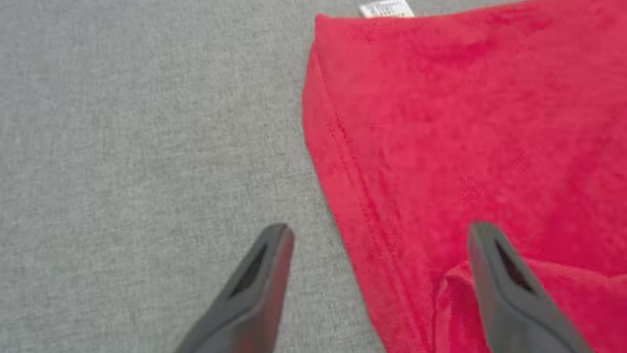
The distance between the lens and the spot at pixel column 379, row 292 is 0.16 m.
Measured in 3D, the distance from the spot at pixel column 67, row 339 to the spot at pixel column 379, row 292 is 0.11 m.
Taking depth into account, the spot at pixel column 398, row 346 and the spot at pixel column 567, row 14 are 0.19 m apart.
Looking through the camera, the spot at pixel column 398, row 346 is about 0.15 m away.
